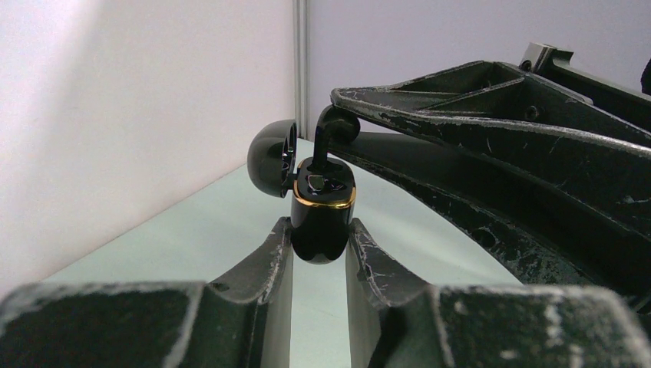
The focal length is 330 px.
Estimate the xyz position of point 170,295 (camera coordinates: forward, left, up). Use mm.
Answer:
(36, 18, -12)

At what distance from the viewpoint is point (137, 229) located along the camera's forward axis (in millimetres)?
596

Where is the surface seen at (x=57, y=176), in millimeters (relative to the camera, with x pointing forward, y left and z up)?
(480, 397, 11)

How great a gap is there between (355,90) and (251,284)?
0.325ft

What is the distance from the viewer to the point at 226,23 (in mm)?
654

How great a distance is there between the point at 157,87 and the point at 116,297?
0.628 metres

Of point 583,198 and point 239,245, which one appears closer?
point 583,198

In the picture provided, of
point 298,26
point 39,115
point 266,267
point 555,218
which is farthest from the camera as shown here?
point 298,26

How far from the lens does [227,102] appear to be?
2.348 ft

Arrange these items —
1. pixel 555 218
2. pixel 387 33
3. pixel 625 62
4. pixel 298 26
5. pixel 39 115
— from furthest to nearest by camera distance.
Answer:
1. pixel 298 26
2. pixel 387 33
3. pixel 625 62
4. pixel 39 115
5. pixel 555 218

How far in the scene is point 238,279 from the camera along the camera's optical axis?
0.086 meters

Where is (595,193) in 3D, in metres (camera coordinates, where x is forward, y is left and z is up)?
(0.100, -0.081, -0.003)

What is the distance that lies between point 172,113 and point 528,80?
24.01 inches

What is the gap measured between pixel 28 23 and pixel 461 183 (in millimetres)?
543

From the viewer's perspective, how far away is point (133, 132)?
22.02 inches

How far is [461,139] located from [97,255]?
0.613 m

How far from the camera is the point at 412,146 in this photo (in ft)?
0.497

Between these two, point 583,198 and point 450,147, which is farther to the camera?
point 450,147

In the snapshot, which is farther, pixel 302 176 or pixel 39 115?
pixel 39 115

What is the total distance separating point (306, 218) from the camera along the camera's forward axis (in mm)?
117

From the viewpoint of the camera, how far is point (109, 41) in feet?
1.597

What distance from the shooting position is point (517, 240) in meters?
0.122
